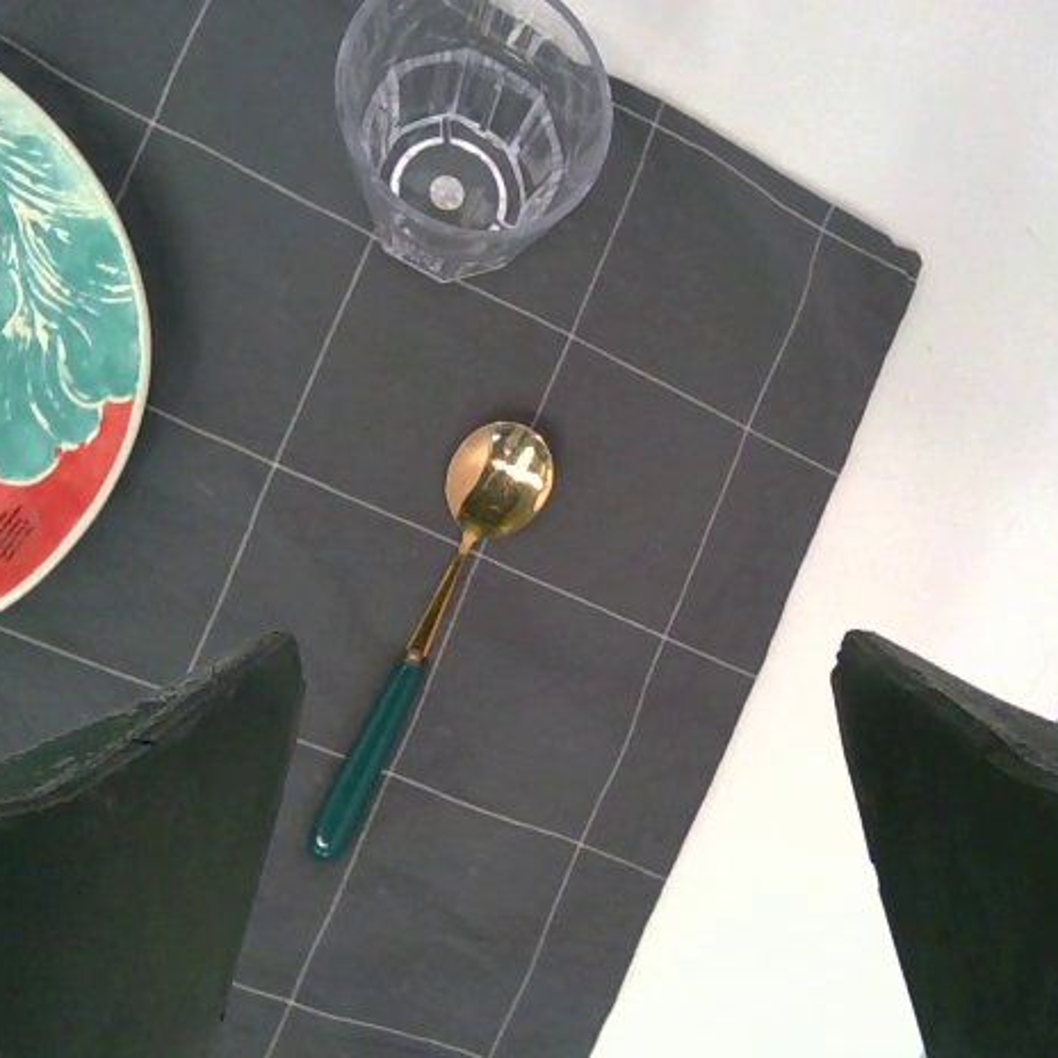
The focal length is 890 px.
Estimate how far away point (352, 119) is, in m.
0.27
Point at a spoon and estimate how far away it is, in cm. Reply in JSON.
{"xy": [502, 468], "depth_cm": 33.7}
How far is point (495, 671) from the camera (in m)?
0.36
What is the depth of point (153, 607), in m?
0.33
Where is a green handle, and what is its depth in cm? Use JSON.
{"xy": [354, 785], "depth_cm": 34.6}
